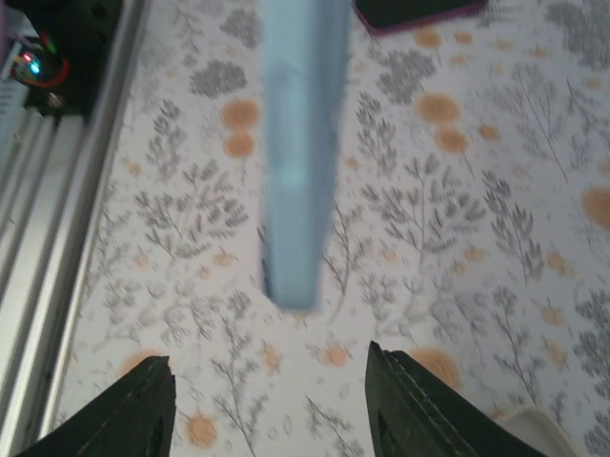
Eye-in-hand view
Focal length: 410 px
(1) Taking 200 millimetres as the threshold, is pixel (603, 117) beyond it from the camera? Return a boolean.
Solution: True
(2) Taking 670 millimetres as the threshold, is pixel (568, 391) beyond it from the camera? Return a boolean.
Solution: False
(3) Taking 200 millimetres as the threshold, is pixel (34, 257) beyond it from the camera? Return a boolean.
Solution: True
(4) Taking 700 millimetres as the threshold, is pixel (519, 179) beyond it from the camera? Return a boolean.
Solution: False
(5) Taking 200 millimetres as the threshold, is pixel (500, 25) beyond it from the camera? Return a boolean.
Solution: True
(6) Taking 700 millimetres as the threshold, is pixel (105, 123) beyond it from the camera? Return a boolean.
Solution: False
